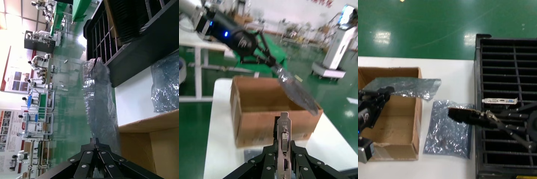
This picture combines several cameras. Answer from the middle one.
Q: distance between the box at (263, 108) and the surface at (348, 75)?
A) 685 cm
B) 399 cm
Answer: B
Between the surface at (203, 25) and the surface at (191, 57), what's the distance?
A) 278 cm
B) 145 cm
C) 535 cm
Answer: A
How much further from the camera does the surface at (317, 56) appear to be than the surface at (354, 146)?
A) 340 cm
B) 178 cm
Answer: A
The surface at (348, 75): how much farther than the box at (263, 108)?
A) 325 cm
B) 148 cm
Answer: A
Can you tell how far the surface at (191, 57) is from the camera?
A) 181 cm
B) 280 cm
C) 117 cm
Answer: B
